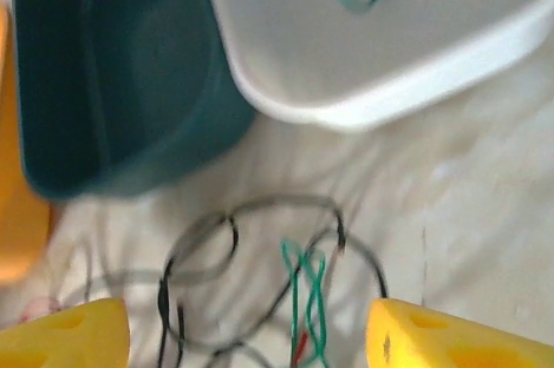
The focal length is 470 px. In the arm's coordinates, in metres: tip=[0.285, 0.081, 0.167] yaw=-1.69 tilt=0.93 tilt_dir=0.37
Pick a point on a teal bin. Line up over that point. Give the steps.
Teal bin: at (130, 99)
Where the gripper would land: (422, 311)
Offset right in the image ≈ -0.195 m
Offset up in the image ≈ 0.155 m
Image right, in the arm's axes = (cos(yaw), sin(yaw)) = (cos(-1.69), sin(-1.69)) = (-0.119, -0.993)
Image up, in the arm's axes = (-sin(yaw), cos(yaw)) = (0.993, -0.119)
Move = offset right · image right + offset up · image up = -0.195 · (-0.119, -0.993) + 0.155 · (0.993, -0.119) = (0.177, 0.175) m
Target = tip + move = (0.285, 0.081) + (0.177, 0.175) = (0.462, 0.256) m
Distance to move = √(0.177² + 0.175²) = 0.249 m
Lined up before moving (within 0.02 m)? 0.249 ≥ 0.02, so no
